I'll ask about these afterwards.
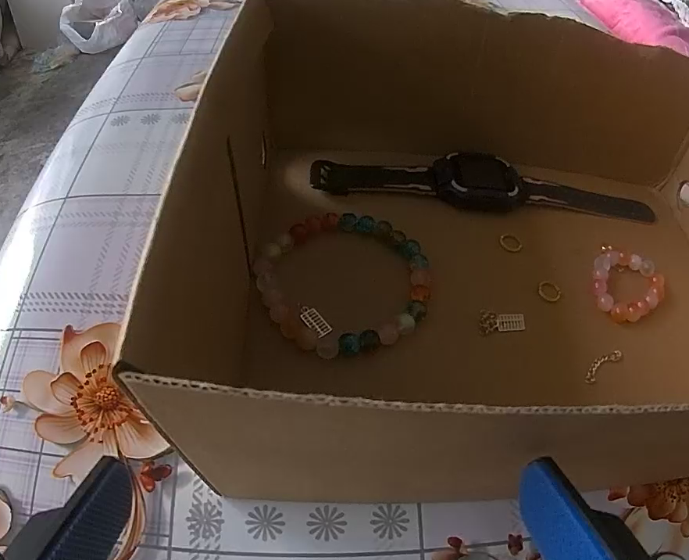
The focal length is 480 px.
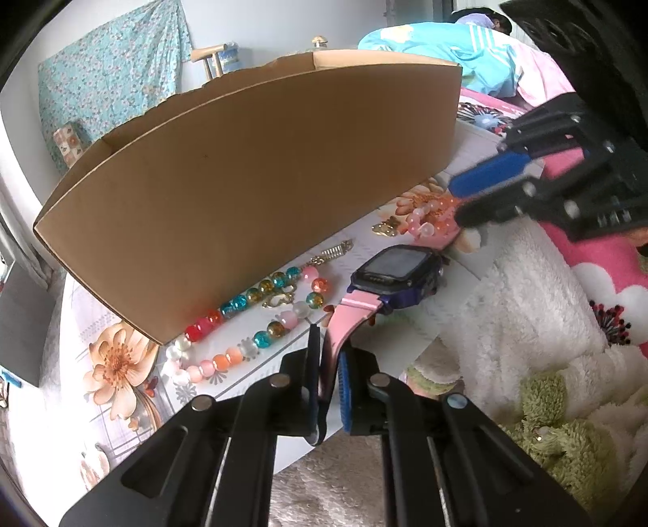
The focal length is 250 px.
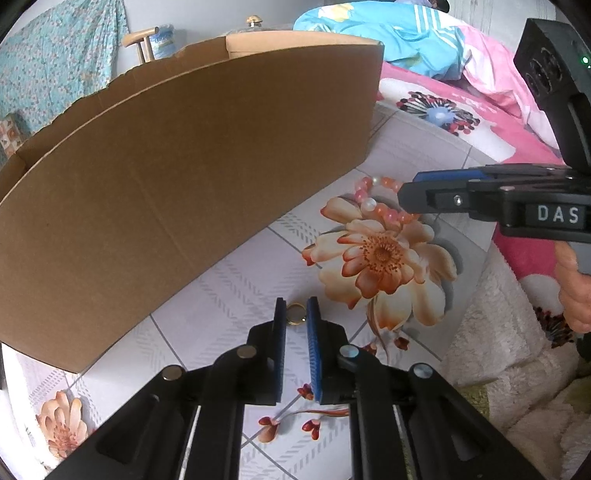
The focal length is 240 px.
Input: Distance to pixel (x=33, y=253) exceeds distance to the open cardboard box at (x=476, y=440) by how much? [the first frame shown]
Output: ~0.139 m
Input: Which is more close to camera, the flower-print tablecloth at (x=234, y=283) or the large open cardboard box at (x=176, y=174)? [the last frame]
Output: The large open cardboard box
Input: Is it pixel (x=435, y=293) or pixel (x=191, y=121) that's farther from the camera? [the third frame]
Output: Pixel (x=435, y=293)
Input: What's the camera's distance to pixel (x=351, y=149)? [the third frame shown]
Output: ~0.175 m
